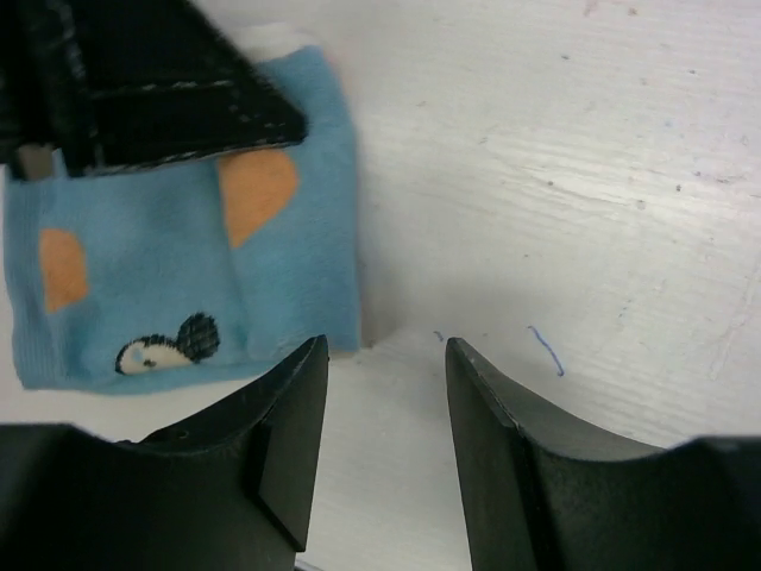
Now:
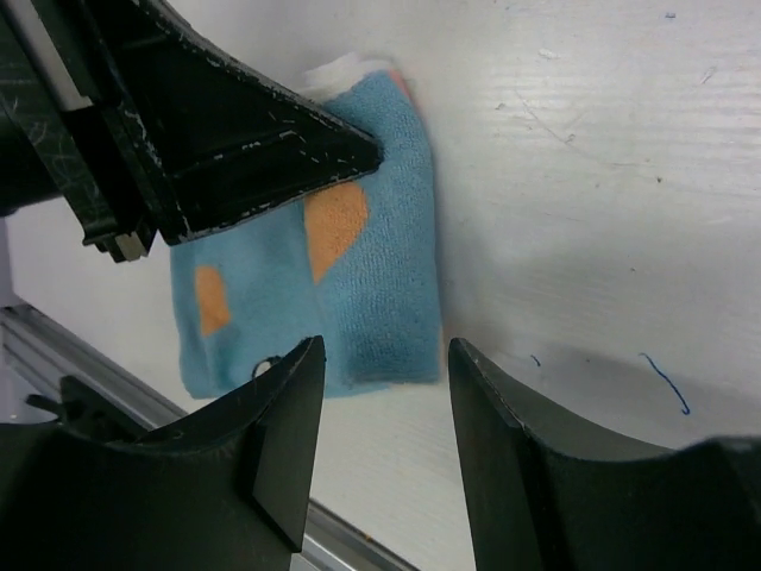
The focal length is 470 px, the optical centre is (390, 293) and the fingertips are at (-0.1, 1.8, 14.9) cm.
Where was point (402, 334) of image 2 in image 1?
[332, 301]
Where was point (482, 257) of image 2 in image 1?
[394, 240]
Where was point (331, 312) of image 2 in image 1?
[254, 276]
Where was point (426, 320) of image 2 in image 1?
[350, 291]
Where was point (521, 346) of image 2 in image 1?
[426, 322]
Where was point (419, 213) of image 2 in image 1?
[346, 188]
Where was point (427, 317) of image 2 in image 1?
[351, 288]
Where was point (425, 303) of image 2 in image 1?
[350, 274]
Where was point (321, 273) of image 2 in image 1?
[245, 235]
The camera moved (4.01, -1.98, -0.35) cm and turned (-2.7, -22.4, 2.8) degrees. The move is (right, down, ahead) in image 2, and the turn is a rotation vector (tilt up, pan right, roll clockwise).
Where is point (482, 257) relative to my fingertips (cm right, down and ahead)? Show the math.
Same point in image 1: (394, 240)
Lens distortion: small
Corrected for the turn = (394, 240) rotated by (2.7, 22.4, -2.8) degrees = (586, 207)
Disparity in x = 586 - 482 = 104 px
Pixels from centre = 586 - 390 = 196 px
Depth = (focal length * move right - pixels from centre * move ahead) / disparity = (470 * 4.01 - 196 * (-0.35)) / 104 = (1884.7 - (-68.6)) / 104 = 1953.3 / 104 = 18.8 cm
Right of the camera = (x - centre x) * depth / focal length = (482 - 390) * 18.8 / 470 = 3.7 cm
Down from the camera = (y - centre y) * depth / focal length = (257 - 293) * 18.8 / 470 = -1.4 cm
From the fingertips = (right, down, depth) - fingertips = (3.7, -1.4, 18.8) - (-0.1, 1.8, 14.9) = (3.8, -3.2, 3.9) cm
Between the fingers? no
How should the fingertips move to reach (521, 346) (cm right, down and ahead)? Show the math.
Same point in image 1: (426, 322)
Lens distortion: small
Corrected for the turn = (426, 322) rotated by (2.7, 22.4, -2.8) degrees = (628, 295)
Disparity in x = 628 - 521 = 107 px
Pixels from centre = 628 - 390 = 238 px
Depth = (focal length * move right - pixels from centre * move ahead) / disparity = (470 * 4.01 - 238 * (-0.35)) / 107 = (1884.7 - (-83.3)) / 107 = 1968 / 107 = 18.4 cm
Right of the camera = (x - centre x) * depth / focal length = (521 - 390) * 18.4 / 470 = 5.1 cm
Down from the camera = (y - centre y) * depth / focal length = (346 - 293) * 18.4 / 470 = 2.1 cm
From the fingertips = (right, down, depth) - fingertips = (5.1, 2.1, 18.4) - (-0.1, 1.8, 14.9) = (5.2, 0.3, 3.5) cm
Between the fingers? no
